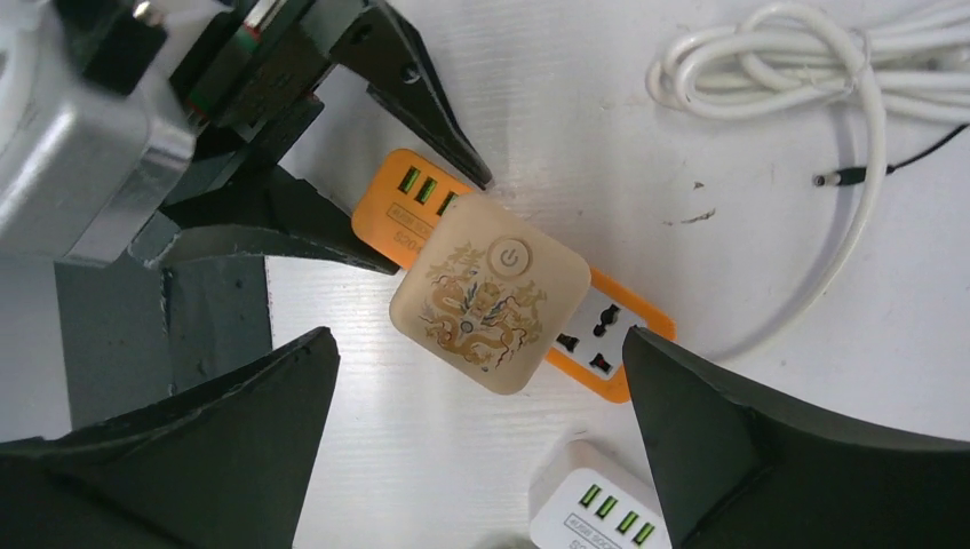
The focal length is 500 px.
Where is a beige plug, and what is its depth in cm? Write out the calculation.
Location: (493, 288)
Opposite edges: (422, 250), (556, 336)
Apparent span = sqrt((556 - 422)^2 + (336 - 250)^2) = 159 px
True span ≈ 5.4 cm
Depth = focal length * true span / apparent span = 500 * 5.4 / 159 = 17.0 cm
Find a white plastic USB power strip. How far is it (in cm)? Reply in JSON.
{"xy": [594, 508], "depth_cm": 23.6}
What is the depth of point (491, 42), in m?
0.250
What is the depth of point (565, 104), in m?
0.249
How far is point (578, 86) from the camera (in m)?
0.248
